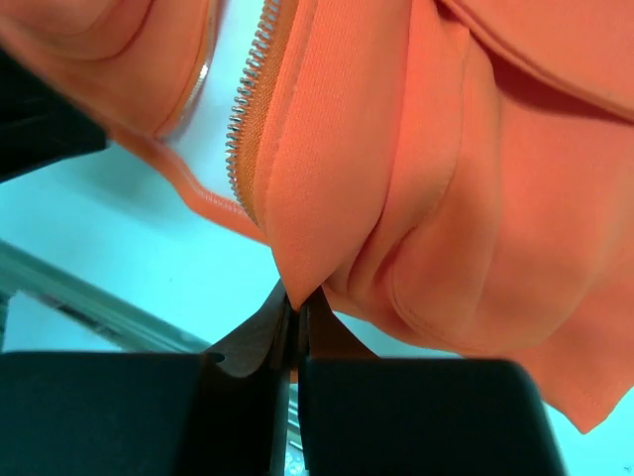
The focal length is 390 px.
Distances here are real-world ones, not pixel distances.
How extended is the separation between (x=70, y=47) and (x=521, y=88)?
28.1cm

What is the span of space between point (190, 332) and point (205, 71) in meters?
0.19

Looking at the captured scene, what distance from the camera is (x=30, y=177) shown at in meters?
0.32

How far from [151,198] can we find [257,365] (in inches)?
10.21

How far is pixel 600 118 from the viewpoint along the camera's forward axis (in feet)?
0.61

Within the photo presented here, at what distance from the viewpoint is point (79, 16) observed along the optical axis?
9.64 inches

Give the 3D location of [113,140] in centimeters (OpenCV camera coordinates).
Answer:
(-14.8, -7.5, 27.9)

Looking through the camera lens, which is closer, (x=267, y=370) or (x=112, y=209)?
(x=267, y=370)

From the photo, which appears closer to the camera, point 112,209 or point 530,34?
point 530,34

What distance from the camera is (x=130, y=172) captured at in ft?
0.96

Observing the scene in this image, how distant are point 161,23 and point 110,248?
0.571 feet

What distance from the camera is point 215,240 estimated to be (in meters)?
0.28

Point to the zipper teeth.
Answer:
[244, 109]

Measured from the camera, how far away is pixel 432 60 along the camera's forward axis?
0.537 ft

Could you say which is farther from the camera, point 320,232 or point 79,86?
point 79,86

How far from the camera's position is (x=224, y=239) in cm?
28.1

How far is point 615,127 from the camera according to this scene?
0.600ft

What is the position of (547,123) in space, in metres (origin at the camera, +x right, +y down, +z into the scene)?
(0.113, -0.059, 0.188)
